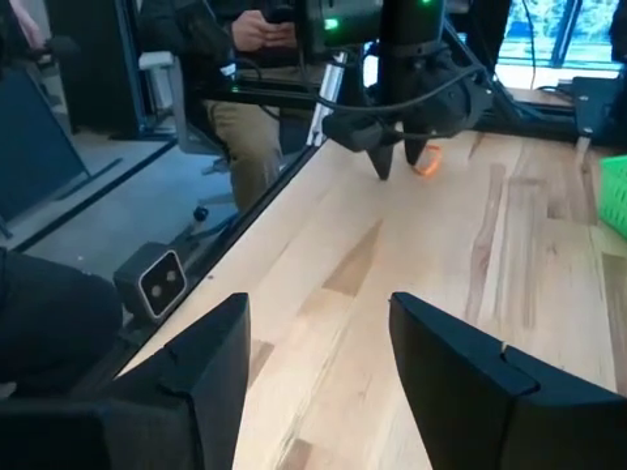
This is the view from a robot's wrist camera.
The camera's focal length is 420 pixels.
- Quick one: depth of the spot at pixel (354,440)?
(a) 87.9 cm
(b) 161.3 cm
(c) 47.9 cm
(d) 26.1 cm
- (d) 26.1 cm
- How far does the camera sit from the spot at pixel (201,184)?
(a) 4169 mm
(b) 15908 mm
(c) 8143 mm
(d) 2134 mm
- (d) 2134 mm
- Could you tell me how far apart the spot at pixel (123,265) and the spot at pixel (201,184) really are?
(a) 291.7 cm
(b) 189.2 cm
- (b) 189.2 cm
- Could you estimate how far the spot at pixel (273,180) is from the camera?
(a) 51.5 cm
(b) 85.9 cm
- (a) 51.5 cm
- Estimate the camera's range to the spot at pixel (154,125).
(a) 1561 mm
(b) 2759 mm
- (b) 2759 mm
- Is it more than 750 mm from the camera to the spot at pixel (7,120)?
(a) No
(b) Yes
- (b) Yes
